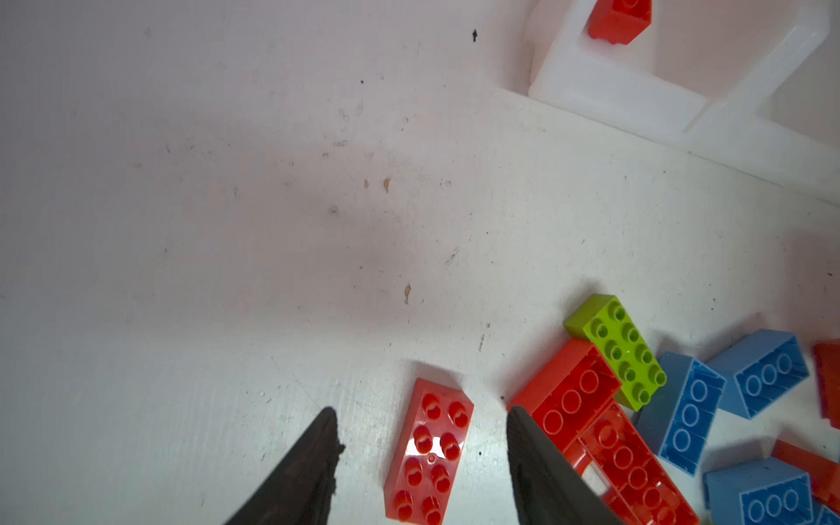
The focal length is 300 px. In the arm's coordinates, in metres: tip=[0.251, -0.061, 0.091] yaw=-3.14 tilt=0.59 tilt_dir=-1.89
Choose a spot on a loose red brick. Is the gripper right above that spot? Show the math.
Loose red brick: at (430, 450)
Spot straight below the gripper: (390, 362)
Error right in the image ≈ 0.019 m
Error up in the image ≈ -0.039 m
Image right, in the arm's axes = (cos(yaw), sin(yaw)) = (cos(-3.14), sin(-3.14)) = (-1.000, -0.002)
Image up, in the arm's axes = (-sin(yaw), cos(yaw)) = (0.002, -1.000)
Move = error right × image right + error up × image up = 0.019 × (-1.000, -0.002) + (-0.039) × (0.002, -1.000) = (-0.019, 0.039) m
Goal = tip + move = (0.251, -0.061) + (-0.019, 0.039) = (0.232, -0.022) m
Length of the move = √((-0.019)² + 0.039²) = 0.043 m
Lined up (within 0.02 m)? 0.043 ≥ 0.02, so no
